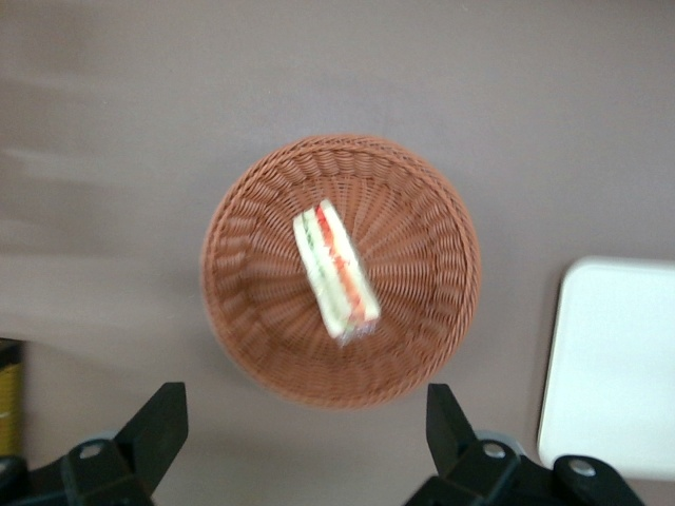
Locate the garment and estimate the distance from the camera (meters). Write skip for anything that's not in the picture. skip
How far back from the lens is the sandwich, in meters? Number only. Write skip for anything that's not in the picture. 0.390
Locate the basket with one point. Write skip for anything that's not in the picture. [422, 211]
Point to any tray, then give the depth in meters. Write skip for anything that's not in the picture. [617, 369], 0.504 meters
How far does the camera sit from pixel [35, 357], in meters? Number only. 0.492
